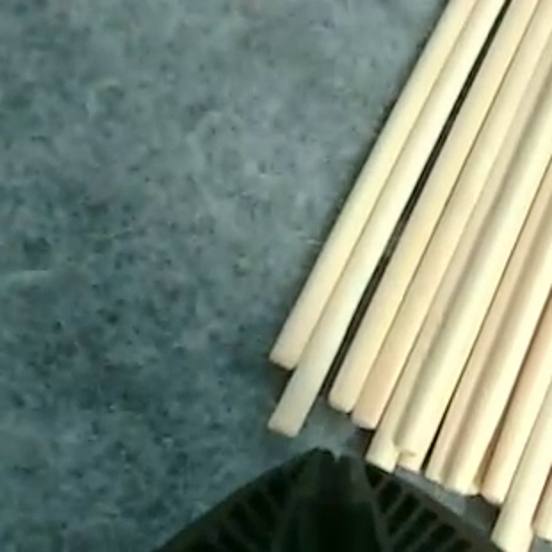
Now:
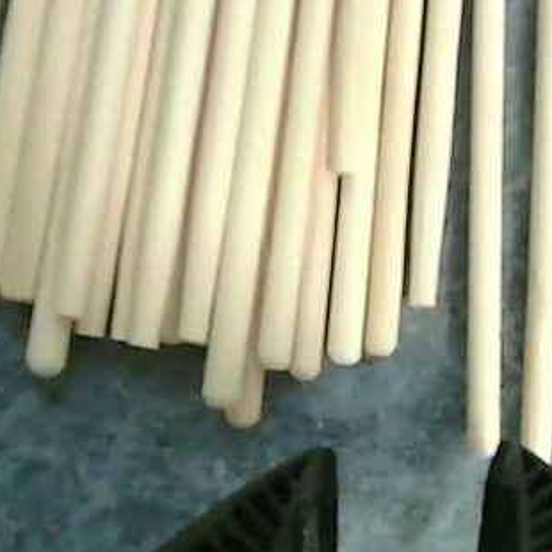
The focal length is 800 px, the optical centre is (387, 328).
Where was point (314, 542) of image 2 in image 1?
on the gripper
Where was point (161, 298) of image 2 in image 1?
[478, 458]
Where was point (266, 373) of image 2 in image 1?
[534, 538]
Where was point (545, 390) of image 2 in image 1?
out of view
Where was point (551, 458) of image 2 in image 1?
out of view
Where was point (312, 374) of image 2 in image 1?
out of view
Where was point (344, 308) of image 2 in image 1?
out of view
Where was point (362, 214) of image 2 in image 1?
out of view
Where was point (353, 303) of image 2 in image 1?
out of view
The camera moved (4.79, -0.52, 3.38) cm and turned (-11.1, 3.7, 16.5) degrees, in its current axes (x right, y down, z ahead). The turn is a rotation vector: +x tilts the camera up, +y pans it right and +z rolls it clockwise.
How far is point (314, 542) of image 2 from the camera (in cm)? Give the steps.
Same point in image 1: it moves with the camera, so can't triangulate
Depth by eye: about 11.8 cm
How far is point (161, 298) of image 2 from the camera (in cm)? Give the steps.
Same point in image 1: (478, 458)
Lens distortion: small
With the camera's turn undone = (478, 458) rotated by (11.1, -3.7, -16.5) degrees = (436, 280)
Disparity in x = 436 - 161 = 275 px
Pixels from centre = 436 - 387 = 49 px
Depth = (focal length * move right - pixels from centre * move ahead) / disparity = (800 * 4.79 - 49 * 3.38) / 275 = (3832 - 165.62) / 275 = 3666.38 / 275 = 13.3 cm
